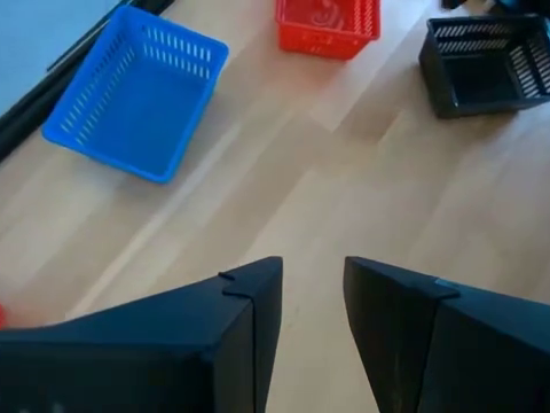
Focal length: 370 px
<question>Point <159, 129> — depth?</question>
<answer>Approximately 39.4 cm</answer>
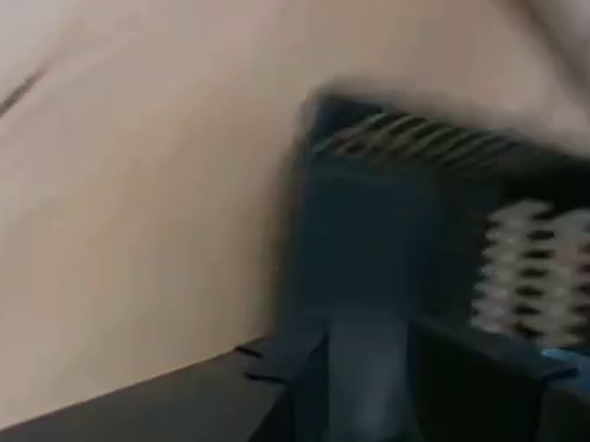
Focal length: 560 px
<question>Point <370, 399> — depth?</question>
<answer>Approximately 23.0 cm</answer>
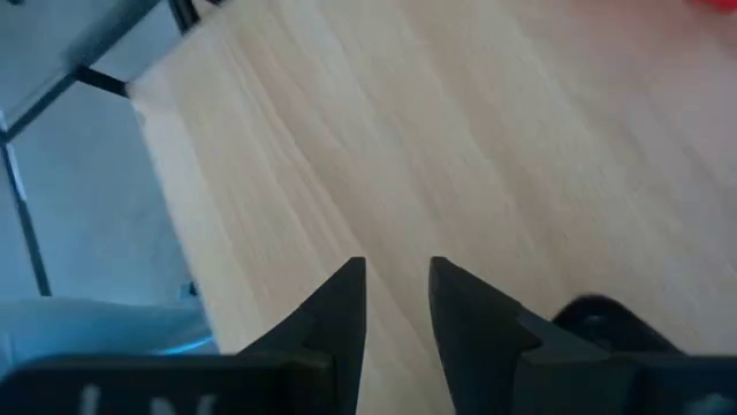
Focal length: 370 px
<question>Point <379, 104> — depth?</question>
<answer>Approximately 15.8 cm</answer>
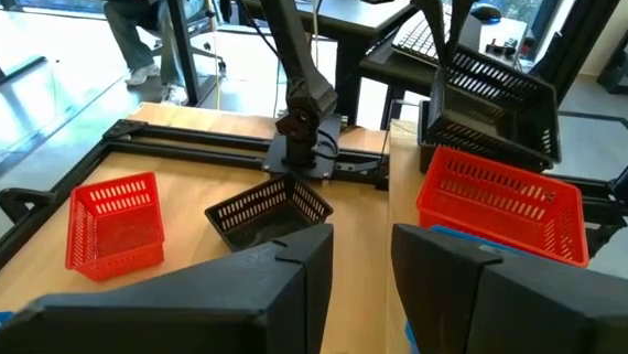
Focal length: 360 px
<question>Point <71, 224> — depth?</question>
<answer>Approximately 51.0 cm</answer>
